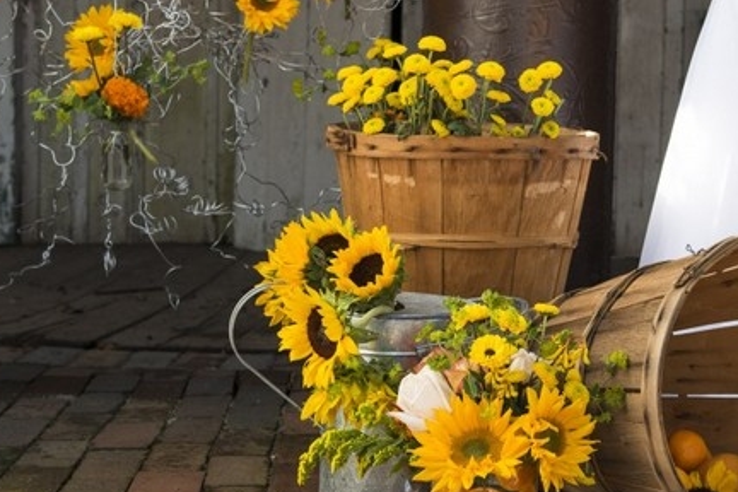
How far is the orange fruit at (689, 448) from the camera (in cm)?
277.1
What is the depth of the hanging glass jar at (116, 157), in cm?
361.7
